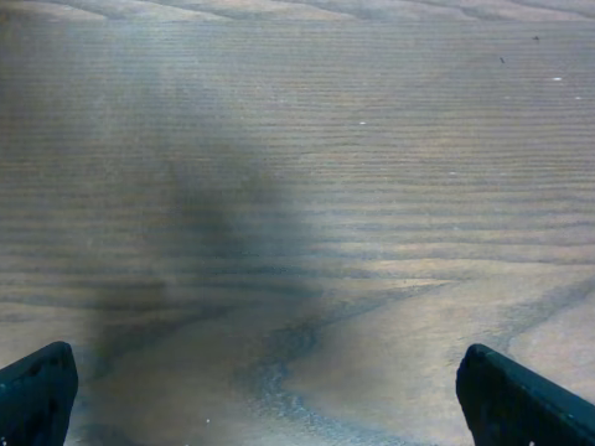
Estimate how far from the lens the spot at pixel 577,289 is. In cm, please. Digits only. 21.8
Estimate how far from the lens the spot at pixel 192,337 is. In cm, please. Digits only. 17.0
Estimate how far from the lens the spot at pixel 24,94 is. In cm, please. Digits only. 19.7
